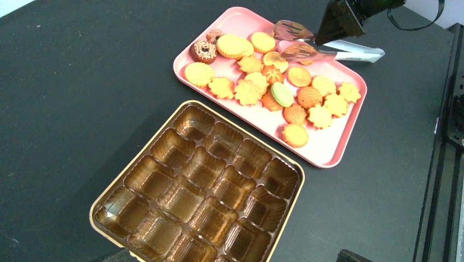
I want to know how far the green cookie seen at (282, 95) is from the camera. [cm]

Roughly 37 cm

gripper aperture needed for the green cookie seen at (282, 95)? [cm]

Roughly 4 cm

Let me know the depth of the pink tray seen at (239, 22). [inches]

Roughly 18 in

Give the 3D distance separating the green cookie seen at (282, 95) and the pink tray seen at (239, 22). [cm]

Roughly 19 cm

